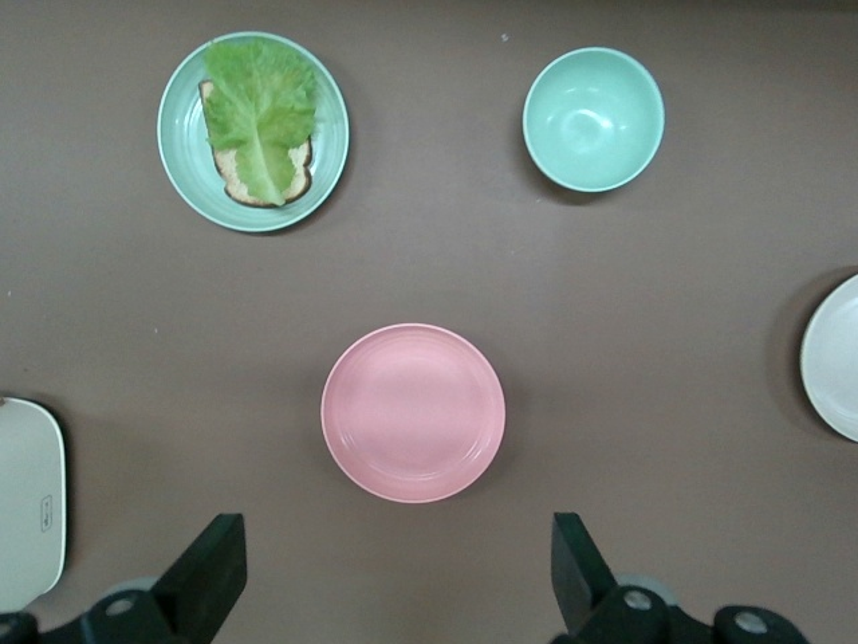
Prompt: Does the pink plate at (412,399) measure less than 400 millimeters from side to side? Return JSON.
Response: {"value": true}

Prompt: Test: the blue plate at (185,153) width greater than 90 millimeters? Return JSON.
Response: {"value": true}

